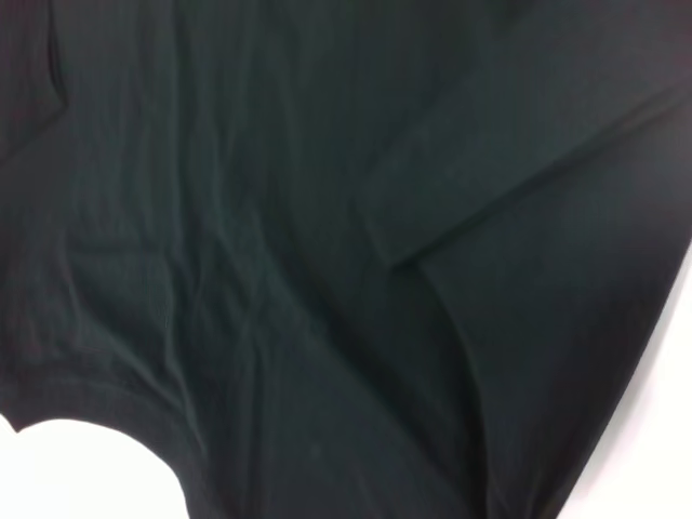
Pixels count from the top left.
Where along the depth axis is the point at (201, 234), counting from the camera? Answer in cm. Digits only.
33.9
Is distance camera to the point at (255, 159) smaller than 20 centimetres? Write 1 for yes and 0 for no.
0
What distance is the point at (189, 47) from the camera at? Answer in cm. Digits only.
33.4
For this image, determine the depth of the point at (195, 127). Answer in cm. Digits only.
33.8
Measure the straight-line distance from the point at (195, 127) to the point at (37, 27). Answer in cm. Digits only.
15.7
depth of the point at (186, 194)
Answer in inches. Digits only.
13.5
